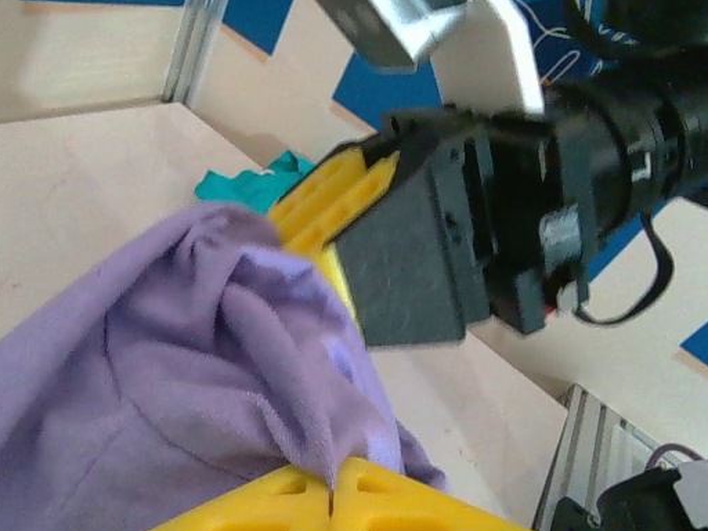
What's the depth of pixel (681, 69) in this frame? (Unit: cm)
about 19.4 cm
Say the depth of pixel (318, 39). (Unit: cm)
about 73.5 cm
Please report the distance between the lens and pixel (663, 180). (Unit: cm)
about 19.3 cm
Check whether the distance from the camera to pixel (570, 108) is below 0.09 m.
no
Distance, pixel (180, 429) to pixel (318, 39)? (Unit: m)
about 0.714 m
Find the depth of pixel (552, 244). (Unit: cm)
about 15.6 cm
